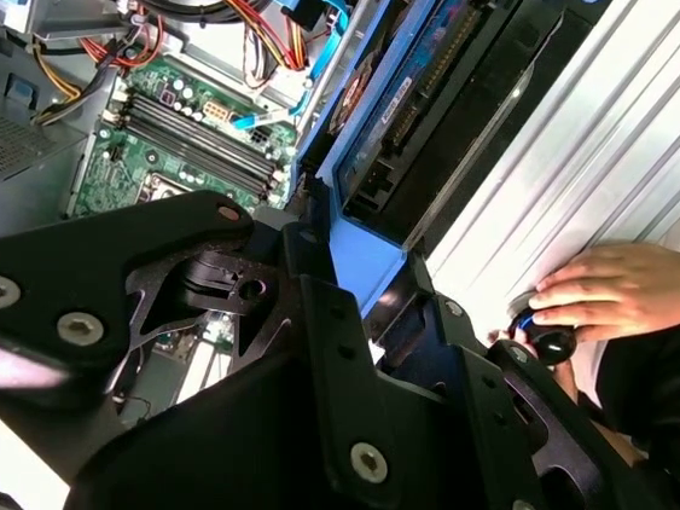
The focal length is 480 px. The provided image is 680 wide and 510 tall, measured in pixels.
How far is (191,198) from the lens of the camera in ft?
0.343

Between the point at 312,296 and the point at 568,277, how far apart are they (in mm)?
439

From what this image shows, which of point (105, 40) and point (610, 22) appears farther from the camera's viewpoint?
point (610, 22)

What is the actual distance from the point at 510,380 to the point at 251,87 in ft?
1.121

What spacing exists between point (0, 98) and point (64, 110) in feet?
0.224

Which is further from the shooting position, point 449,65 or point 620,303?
point 620,303

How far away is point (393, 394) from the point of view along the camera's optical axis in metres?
0.088

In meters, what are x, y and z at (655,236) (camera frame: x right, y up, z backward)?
(0.310, 0.018, -0.473)

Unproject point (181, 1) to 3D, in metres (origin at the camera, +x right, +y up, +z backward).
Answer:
(-0.122, 0.196, -0.365)

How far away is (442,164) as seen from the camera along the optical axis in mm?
139

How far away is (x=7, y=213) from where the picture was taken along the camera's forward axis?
0.334 metres

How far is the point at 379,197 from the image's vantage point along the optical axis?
14.3 centimetres

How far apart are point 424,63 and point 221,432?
107mm

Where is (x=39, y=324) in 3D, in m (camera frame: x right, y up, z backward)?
(-0.040, -0.009, -0.063)

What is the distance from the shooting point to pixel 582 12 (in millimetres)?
229

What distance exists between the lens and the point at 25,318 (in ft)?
0.204

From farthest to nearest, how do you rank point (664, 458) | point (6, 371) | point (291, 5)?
1. point (664, 458)
2. point (291, 5)
3. point (6, 371)

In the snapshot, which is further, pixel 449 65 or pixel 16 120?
pixel 16 120

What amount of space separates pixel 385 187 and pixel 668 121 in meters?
0.405

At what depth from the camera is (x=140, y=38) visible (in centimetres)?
37.8

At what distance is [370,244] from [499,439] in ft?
0.225

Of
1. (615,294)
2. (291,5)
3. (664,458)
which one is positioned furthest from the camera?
(664,458)

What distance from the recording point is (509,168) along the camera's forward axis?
44.3cm
